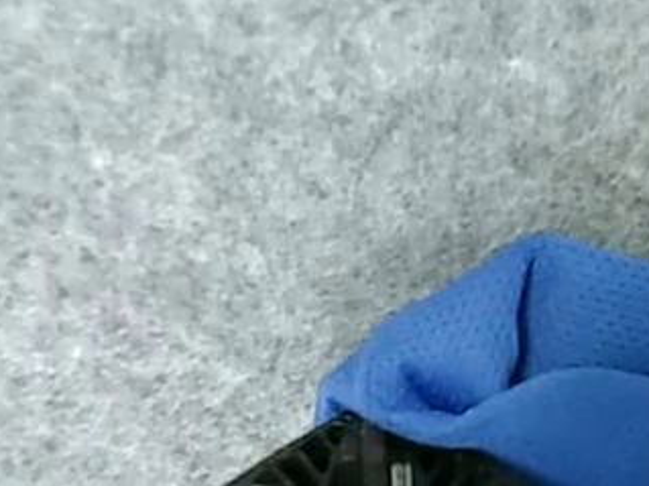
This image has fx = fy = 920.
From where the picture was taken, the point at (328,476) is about 0.11 m away.
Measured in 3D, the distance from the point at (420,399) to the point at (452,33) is 0.04 m.
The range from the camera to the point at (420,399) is 0.11 m.
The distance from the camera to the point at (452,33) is 0.10 m.
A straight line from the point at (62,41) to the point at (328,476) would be 0.06 m long.
